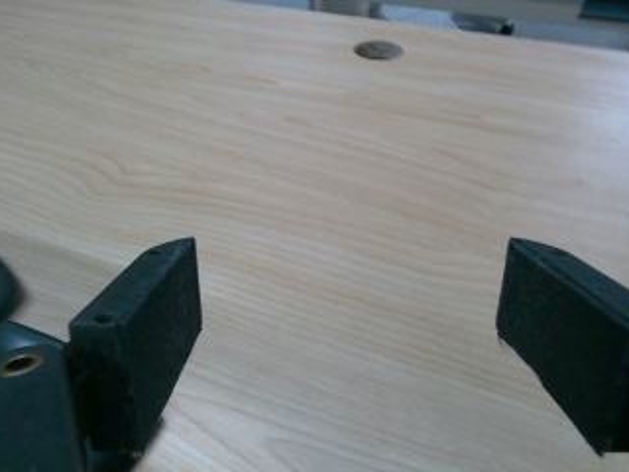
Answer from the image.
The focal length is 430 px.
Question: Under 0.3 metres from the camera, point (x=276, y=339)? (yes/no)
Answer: yes

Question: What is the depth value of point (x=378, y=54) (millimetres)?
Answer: about 422 millimetres

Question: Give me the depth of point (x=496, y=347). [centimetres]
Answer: about 19.4 centimetres

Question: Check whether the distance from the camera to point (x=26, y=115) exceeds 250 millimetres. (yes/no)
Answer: yes

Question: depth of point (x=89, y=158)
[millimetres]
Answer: about 305 millimetres

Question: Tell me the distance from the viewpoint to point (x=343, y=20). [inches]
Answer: about 19.3 inches

